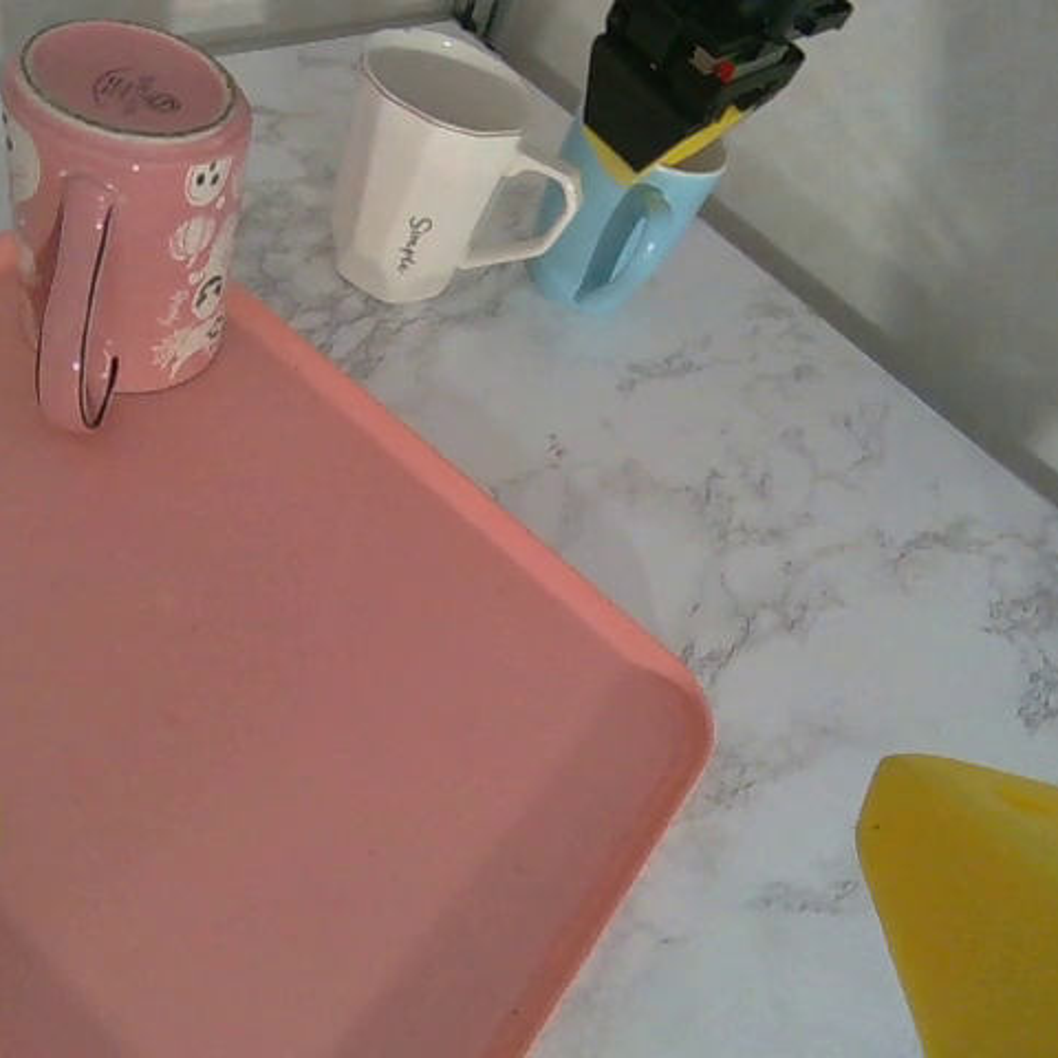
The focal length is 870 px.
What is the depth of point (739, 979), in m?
0.304
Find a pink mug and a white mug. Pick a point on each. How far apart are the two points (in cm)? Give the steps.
Pink mug: at (124, 120), depth ≈ 29.2 cm
White mug: at (444, 181), depth ≈ 38.7 cm
Difference across the image ≈ 11.3 cm
Depth difference = 38.7 - 29.2 = 9.5 cm
Straight-line distance = √(difference across the image² + depth difference²) = √(11.3² + 9.5²) = 14.8 cm
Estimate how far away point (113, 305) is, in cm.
33.3
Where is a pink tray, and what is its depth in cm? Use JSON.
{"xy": [340, 765], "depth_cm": 30.5}
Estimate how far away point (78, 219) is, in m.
0.295
